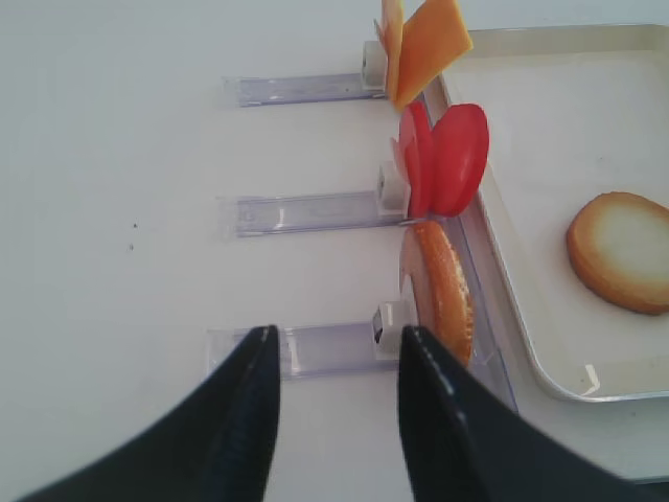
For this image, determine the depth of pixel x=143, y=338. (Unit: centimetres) ~35.1 cm.
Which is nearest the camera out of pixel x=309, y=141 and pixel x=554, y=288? Pixel x=554, y=288.
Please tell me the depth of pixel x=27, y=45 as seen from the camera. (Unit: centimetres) ~55.4 cm.
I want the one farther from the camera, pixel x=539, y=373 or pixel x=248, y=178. Pixel x=248, y=178.
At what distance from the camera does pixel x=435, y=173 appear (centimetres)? ~35.0 cm.
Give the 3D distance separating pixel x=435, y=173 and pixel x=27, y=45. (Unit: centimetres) ~47.5 cm.
